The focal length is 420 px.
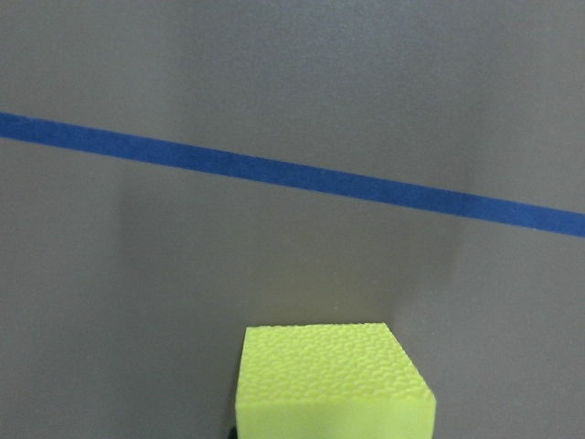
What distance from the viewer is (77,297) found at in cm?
18.0

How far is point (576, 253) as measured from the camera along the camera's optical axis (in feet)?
0.61

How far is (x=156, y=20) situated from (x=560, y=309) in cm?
21.2

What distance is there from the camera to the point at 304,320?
18.5cm

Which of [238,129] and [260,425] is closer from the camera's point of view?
[260,425]

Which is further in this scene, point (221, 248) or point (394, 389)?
point (221, 248)

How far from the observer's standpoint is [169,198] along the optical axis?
0.18 m

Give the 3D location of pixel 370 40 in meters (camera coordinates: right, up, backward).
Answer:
(0.031, 0.072, -0.170)

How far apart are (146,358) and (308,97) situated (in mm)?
132

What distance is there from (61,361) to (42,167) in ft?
0.28

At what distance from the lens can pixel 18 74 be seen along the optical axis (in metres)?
0.17

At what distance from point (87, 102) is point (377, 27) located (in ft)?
0.40

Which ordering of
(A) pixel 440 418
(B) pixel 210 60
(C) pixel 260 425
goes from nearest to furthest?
(C) pixel 260 425, (B) pixel 210 60, (A) pixel 440 418

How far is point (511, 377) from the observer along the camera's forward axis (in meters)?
0.19

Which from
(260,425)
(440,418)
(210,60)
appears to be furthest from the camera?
(440,418)

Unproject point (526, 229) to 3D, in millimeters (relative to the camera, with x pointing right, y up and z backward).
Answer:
(102, -5, -184)

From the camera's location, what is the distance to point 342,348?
0.16 metres

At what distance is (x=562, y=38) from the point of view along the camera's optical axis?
0.17m

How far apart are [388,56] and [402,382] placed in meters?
0.12

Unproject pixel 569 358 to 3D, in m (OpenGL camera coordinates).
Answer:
(0.127, -0.064, -0.193)

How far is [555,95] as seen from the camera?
176 millimetres

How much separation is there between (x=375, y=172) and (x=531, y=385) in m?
0.12
